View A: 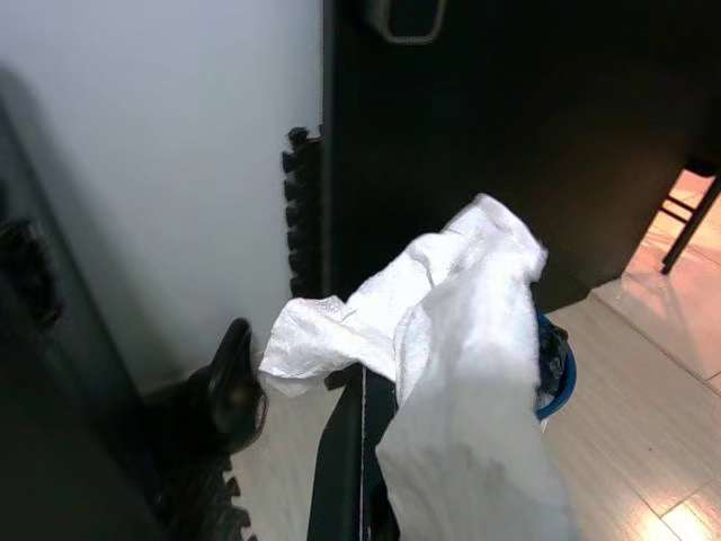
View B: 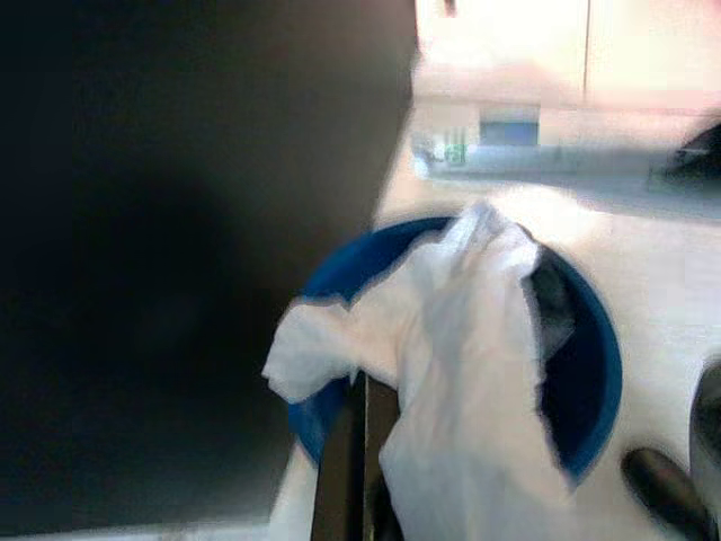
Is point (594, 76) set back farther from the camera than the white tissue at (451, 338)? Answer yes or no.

yes

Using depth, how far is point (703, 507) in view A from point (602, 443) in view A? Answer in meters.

0.201 meters

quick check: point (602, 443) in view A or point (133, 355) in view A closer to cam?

point (133, 355) in view A

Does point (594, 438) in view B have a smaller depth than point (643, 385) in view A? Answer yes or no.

yes

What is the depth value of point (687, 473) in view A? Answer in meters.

0.971 meters

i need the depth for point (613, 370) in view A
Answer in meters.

1.163 meters

